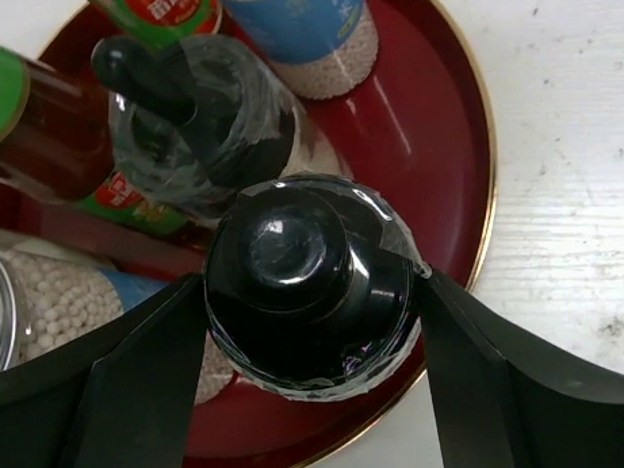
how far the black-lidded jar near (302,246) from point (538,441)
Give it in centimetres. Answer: Approx. 5.7cm
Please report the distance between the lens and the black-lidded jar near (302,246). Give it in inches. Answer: Approx. 4.2in
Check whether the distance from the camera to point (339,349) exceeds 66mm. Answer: Yep
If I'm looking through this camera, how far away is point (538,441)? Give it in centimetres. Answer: Approx. 6.4cm
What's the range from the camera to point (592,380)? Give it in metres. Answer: Approx. 0.071m
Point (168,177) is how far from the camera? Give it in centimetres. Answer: Approx. 17.8cm
